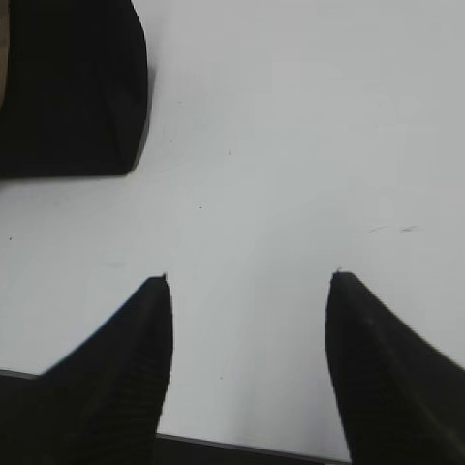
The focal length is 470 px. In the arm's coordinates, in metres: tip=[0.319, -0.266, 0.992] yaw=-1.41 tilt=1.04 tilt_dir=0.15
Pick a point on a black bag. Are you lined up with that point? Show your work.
Black bag: pixel (71, 118)
Going straight down, the gripper lands at: (242, 453)
Error right in the image ≈ -0.132 m
Error up in the image ≈ 0.226 m
Image right, in the arm's axes = (cos(yaw), sin(yaw)) = (cos(-1.41), sin(-1.41)) = (0.160, -0.987)
Image up, in the arm's axes = (-sin(yaw), cos(yaw)) = (0.987, 0.160)
Move = error right × image right + error up × image up = -0.132 × (0.160, -0.987) + 0.226 × (0.987, 0.160) = (0.202, 0.166) m
Target = tip + move = (0.319, -0.266) + (0.202, 0.166) = (0.521, -0.100) m
Distance to move = √(0.202² + 0.166²) = 0.261 m
Lined up (within 0.02 m)? 0.261 ≥ 0.02, so no
